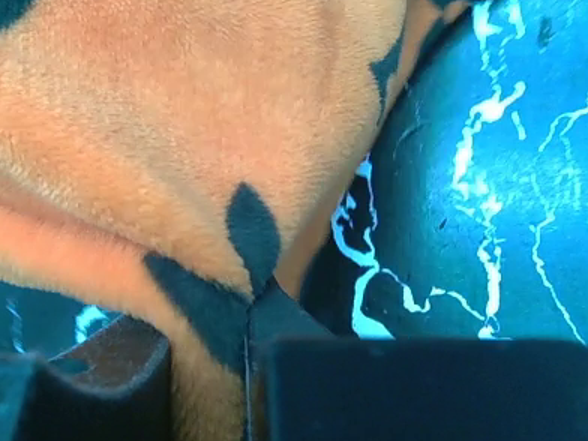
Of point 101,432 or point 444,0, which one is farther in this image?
point 444,0

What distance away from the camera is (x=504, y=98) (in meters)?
0.242

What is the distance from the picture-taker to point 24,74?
0.101m

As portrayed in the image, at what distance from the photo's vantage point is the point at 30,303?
29.0 centimetres

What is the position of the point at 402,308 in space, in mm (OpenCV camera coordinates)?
(44, 35, 244)

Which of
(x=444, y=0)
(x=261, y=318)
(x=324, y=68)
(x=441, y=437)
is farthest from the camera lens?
(x=444, y=0)

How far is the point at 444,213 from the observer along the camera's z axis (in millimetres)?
244

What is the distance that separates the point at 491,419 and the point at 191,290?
0.077m

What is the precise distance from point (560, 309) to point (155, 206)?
0.589ft

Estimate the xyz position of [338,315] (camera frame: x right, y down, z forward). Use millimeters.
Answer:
(18, 40, 251)

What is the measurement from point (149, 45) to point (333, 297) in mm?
159

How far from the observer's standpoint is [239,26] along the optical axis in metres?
0.126

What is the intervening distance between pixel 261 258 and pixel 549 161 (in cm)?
16.1

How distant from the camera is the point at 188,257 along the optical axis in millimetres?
108

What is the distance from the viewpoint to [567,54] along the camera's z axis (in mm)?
237

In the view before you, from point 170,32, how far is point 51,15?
0.077 feet

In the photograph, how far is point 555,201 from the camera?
0.766 feet

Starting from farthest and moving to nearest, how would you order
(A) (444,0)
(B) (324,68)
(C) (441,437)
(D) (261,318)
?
1. (A) (444,0)
2. (B) (324,68)
3. (D) (261,318)
4. (C) (441,437)

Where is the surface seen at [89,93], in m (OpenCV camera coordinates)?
(-0.038, -0.024, 0.107)

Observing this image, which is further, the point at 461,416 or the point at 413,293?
the point at 413,293

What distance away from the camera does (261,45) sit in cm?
12.9

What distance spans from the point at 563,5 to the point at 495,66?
0.035m

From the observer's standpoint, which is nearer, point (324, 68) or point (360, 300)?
point (324, 68)
